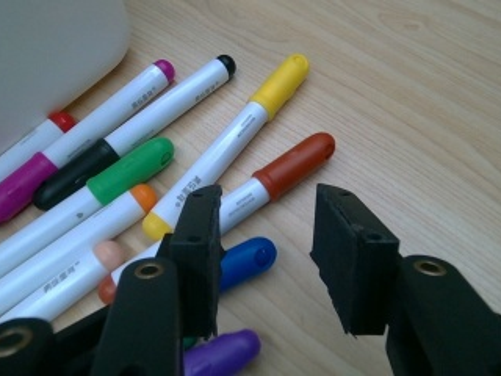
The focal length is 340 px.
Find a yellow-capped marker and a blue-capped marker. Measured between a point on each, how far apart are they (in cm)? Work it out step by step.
Yellow-capped marker: at (281, 77), depth ~ 19.4 cm
Blue-capped marker: at (248, 257), depth ~ 15.0 cm
Difference across the image ~ 9.6 cm
Depth difference = 19.4 - 15.0 = 4.4 cm
Total distance = sqrt(difference across the image**2 + depth difference**2) = sqrt(9.6**2 + 4.4**2) = 10.6 cm
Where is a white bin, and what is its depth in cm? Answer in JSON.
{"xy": [2, 63], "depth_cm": 15.2}
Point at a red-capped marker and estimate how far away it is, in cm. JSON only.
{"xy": [295, 165], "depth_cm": 17.1}
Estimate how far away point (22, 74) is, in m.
0.163
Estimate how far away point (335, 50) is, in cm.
22.0
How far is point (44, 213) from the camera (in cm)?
16.4
